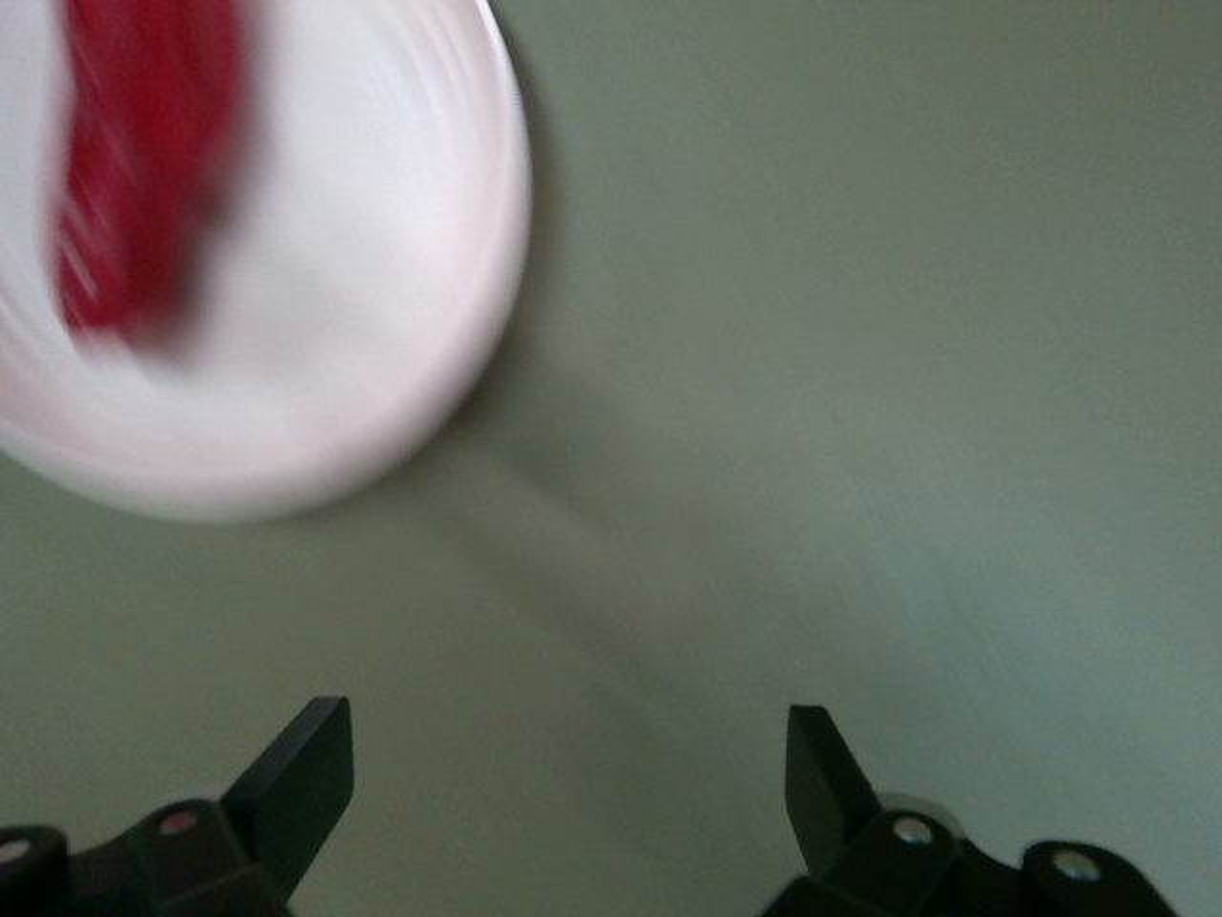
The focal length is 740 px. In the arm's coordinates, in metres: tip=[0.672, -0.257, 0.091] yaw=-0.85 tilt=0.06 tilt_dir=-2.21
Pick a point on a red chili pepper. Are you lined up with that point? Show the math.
Red chili pepper: pixel (155, 62)
Spot straight below the gripper: (582, 616)
Offset right in the picture ≈ -0.107 m
Offset up in the picture ≈ 0.166 m
Picture right, in the arm's axes = (cos(yaw), sin(yaw)) = (cos(-0.85), sin(-0.85)) = (0.660, -0.751)
Picture up, in the arm's axes = (-sin(yaw), cos(yaw)) = (0.751, 0.660)
Move = offset right × picture right + offset up × picture up = -0.107 × (0.660, -0.751) + 0.166 × (0.751, 0.660) = (0.054, 0.190) m
New position = tip + move = (0.672, -0.257) + (0.054, 0.190) = (0.726, -0.067) m
Length of the move = √(0.054² + 0.190²) = 0.198 m
Lined up (within 0.02 m)? 0.198 ≥ 0.02, so no
